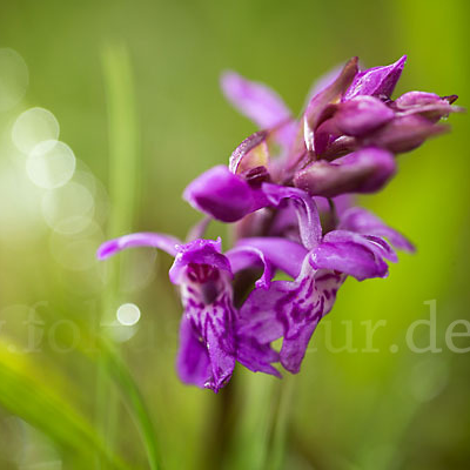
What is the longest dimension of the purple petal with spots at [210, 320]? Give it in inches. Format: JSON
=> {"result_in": 0.6}
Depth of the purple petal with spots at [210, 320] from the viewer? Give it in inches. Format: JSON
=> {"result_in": 4.7}
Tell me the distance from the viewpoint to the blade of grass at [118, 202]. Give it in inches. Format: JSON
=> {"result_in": 6.0}
